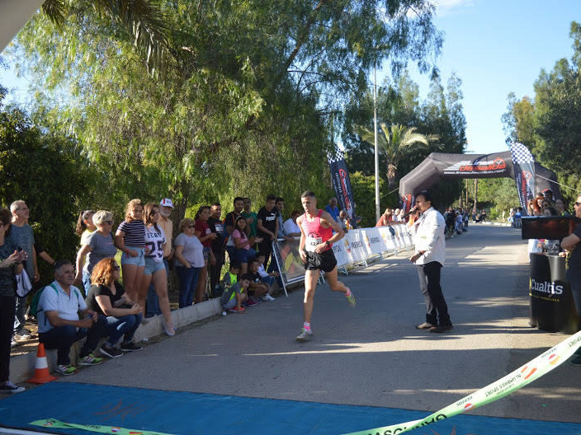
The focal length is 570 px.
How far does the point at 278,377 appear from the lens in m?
5.96

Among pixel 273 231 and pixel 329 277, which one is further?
pixel 273 231

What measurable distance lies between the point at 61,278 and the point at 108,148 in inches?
221

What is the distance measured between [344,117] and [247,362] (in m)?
8.14

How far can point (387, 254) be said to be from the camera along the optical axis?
857 inches

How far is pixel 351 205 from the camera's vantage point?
21872 mm

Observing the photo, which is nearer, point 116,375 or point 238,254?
point 116,375

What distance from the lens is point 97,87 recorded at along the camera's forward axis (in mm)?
11459

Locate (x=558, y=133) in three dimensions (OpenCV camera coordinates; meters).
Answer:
(15.99, -5.00, 34.10)

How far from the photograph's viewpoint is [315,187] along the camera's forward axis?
1521 centimetres

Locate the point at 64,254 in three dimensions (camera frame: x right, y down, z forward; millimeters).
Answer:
(-3702, 616, 9380)

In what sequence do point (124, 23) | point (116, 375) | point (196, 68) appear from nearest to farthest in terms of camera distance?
1. point (116, 375)
2. point (124, 23)
3. point (196, 68)

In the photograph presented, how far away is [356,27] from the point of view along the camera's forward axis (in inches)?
495

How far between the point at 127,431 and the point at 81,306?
8.02ft

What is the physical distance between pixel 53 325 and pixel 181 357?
5.01ft

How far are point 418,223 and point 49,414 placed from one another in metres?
5.63

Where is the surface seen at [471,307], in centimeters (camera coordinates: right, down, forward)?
(314, 157, 992)

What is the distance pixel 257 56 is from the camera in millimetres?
11321

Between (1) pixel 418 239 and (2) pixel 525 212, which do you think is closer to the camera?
(1) pixel 418 239

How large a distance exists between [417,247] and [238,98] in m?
5.21

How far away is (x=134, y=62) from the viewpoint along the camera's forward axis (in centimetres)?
1130

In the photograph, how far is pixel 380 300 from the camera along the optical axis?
10.9 m

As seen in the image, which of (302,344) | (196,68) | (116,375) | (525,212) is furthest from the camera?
(525,212)
